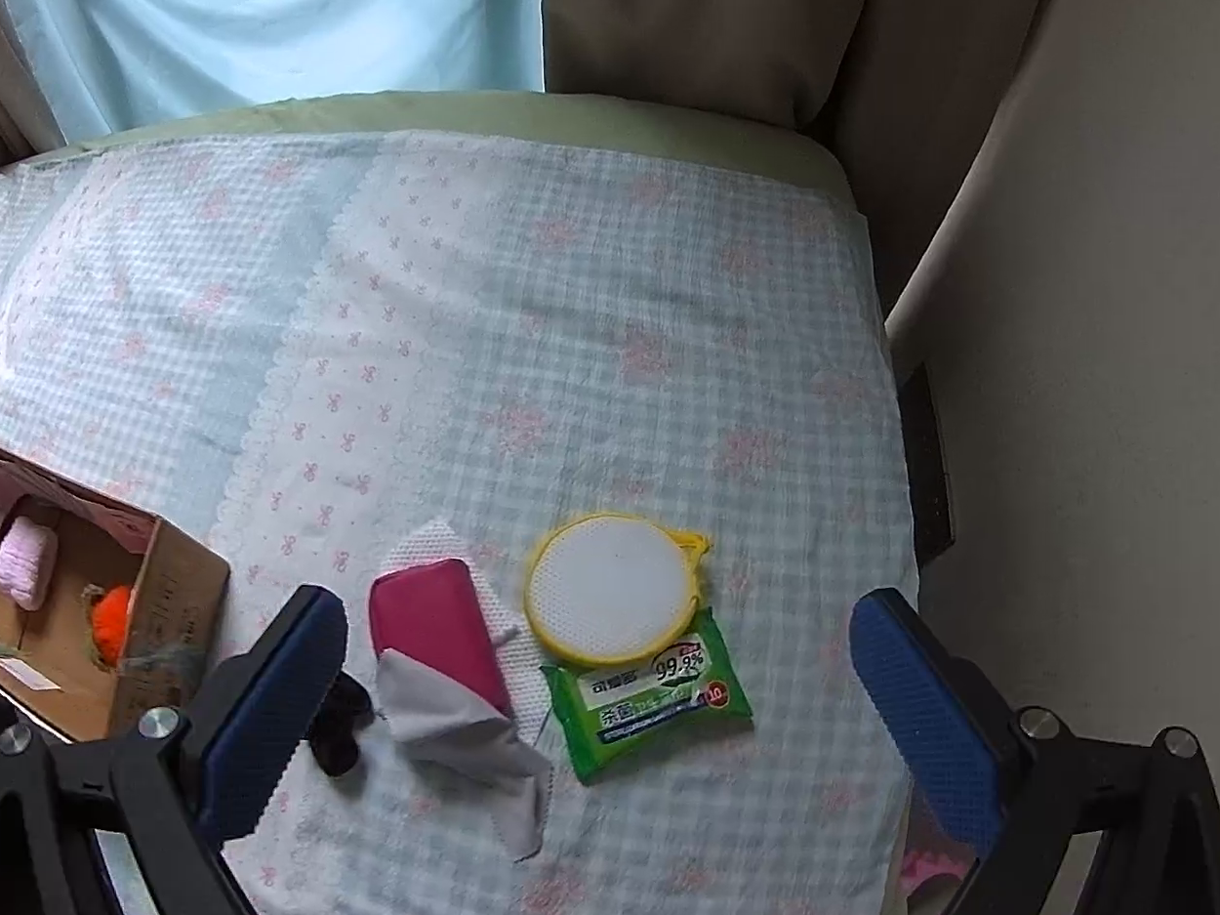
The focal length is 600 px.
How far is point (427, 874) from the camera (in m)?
0.29
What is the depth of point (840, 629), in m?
0.37
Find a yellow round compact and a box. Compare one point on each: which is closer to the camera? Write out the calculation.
Yellow round compact: at (611, 582), depth ≈ 36.8 cm
Box: at (178, 621), depth ≈ 32.1 cm
Comparison: 32.1 < 36.8
Closer to the camera: box
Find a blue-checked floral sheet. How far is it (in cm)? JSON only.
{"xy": [307, 349], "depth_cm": 48.3}
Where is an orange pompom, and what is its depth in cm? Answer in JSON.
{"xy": [106, 617], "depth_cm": 30.6}
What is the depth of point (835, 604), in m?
0.38
